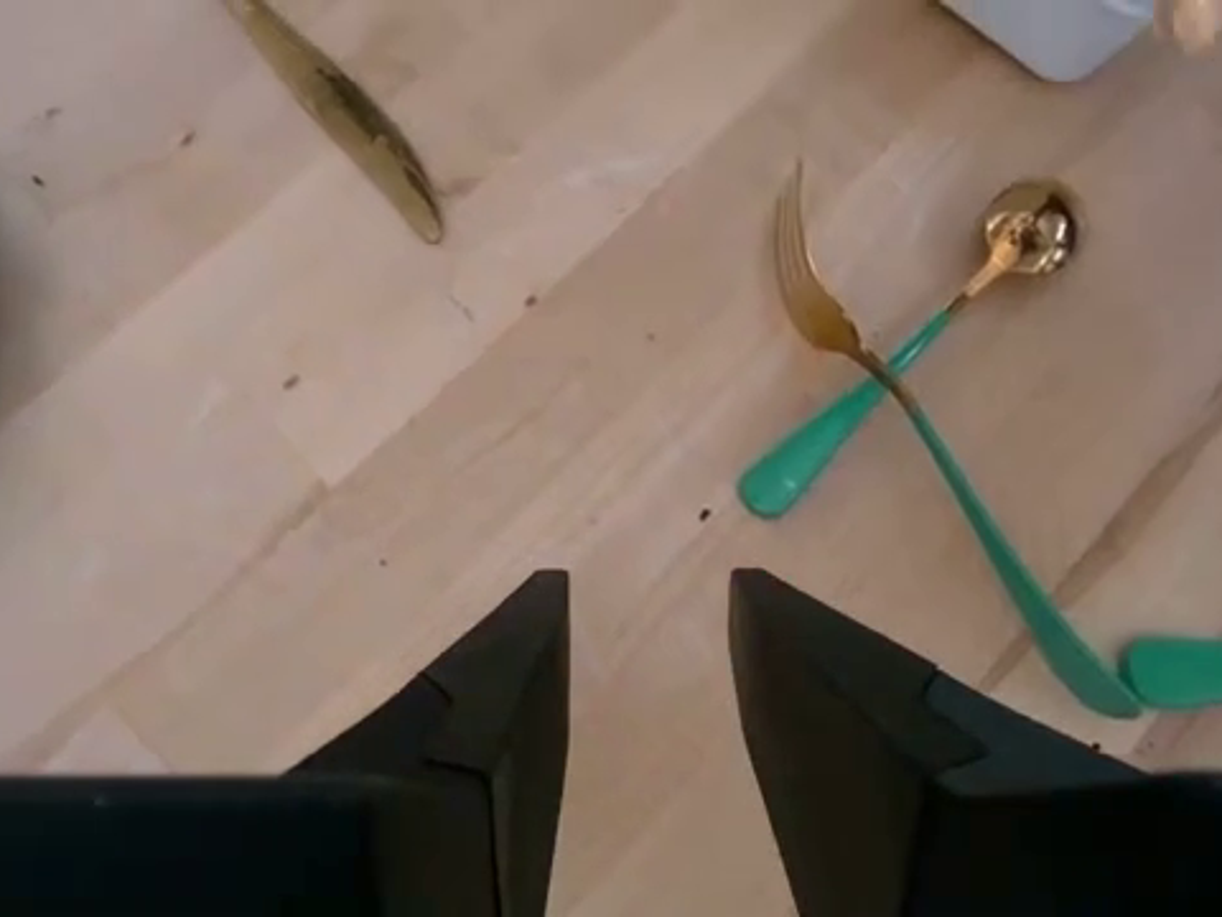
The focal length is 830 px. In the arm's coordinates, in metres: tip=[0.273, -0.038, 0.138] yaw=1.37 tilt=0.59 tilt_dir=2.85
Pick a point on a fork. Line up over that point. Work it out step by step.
Fork: at (831, 301)
Spot straight below the gripper: (573, 641)
Gap right in the image ≈ 0.087 m
Gap up in the image ≈ 0.113 m
Image right, in the arm's axes = (cos(yaw), sin(yaw)) = (cos(1.37), sin(1.37)) = (0.199, 0.980)
Image up, in the arm's axes = (-sin(yaw), cos(yaw)) = (-0.980, 0.199)
Move = gap right × image right + gap up × image up = 0.087 × (0.199, 0.980) + 0.113 × (-0.980, 0.199) = (-0.093, 0.108) m
Target = tip + move = (0.273, -0.038) + (-0.093, 0.108) = (0.180, 0.070) m
Distance to move = √((-0.093)² + 0.108²) = 0.143 m
Already lined up (within 0.02 m)? 0.143 ≥ 0.02, so no
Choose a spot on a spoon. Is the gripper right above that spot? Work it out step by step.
Spoon: at (1011, 235)
Spot straight below the gripper: (573, 641)
Gap right in the image ≈ 0.153 m
Gap up in the image ≈ 0.137 m
Image right, in the arm's axes = (cos(yaw), sin(yaw)) = (cos(1.37), sin(1.37)) = (0.199, 0.980)
Image up, in the arm's axes = (-sin(yaw), cos(yaw)) = (-0.980, 0.199)
Move = gap right × image right + gap up × image up = 0.153 × (0.199, 0.980) + 0.137 × (-0.980, 0.199) = (-0.104, 0.177) m
Target = tip + move = (0.273, -0.038) + (-0.104, 0.177) = (0.169, 0.139) m
Distance to move = √((-0.104)² + 0.177²) = 0.205 m
Lined up (within 0.02 m)? 0.205 ≥ 0.02, so no
